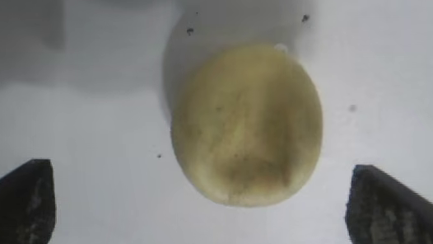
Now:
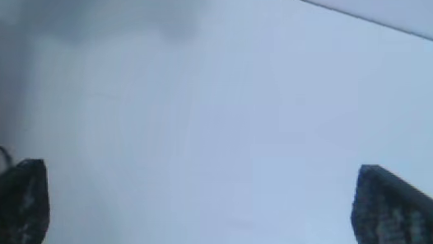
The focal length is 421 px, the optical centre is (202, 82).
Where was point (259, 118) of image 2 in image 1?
out of view
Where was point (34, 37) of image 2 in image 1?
out of view
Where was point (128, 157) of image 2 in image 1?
out of view
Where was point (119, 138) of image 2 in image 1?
out of view
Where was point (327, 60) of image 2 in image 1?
out of view
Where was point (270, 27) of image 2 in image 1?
out of view
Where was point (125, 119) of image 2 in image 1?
out of view
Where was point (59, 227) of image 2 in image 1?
out of view
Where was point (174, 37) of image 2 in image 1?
out of view
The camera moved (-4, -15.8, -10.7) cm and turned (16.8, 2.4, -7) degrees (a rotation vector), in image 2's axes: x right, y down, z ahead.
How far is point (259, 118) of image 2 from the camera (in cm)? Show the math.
Same point in image 1: out of view, so can't triangulate
Depth by eye ≈ 31.8 cm
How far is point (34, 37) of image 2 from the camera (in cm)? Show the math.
Same point in image 1: out of view, so can't triangulate
Depth by eye ≈ 32.8 cm
